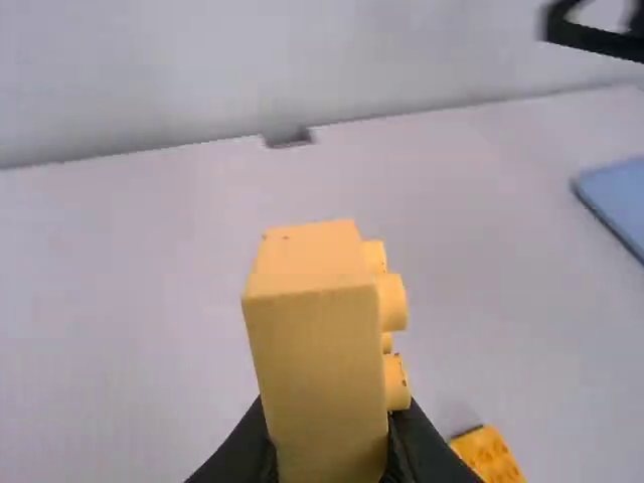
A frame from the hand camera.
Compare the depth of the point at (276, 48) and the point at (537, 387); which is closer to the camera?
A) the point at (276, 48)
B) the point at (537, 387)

B

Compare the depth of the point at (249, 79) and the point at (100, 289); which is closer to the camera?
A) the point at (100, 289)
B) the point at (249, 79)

A

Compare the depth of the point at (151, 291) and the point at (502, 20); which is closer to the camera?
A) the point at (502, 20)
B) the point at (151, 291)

B

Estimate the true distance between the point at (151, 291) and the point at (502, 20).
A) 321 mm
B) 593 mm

B

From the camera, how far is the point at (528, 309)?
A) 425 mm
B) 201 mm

A

